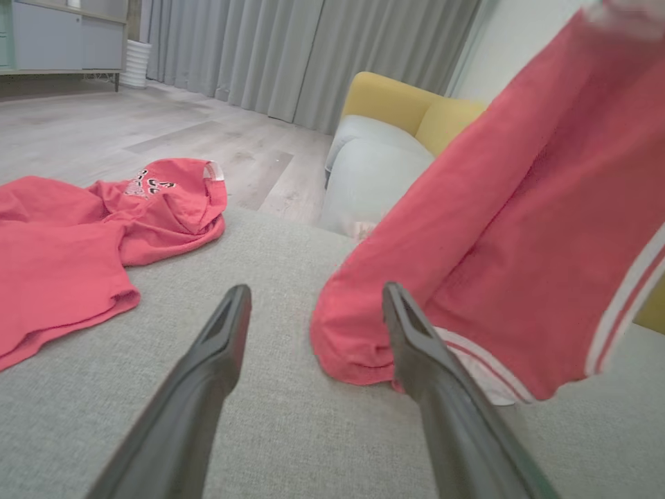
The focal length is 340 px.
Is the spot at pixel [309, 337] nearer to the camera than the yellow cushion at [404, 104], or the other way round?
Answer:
The spot at pixel [309, 337]
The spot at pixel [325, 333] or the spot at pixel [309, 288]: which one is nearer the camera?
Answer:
The spot at pixel [325, 333]
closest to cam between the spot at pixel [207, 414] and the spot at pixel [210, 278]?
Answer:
The spot at pixel [207, 414]
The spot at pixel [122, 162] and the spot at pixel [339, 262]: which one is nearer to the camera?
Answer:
The spot at pixel [339, 262]
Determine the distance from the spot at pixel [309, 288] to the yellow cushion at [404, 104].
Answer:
283.4 centimeters
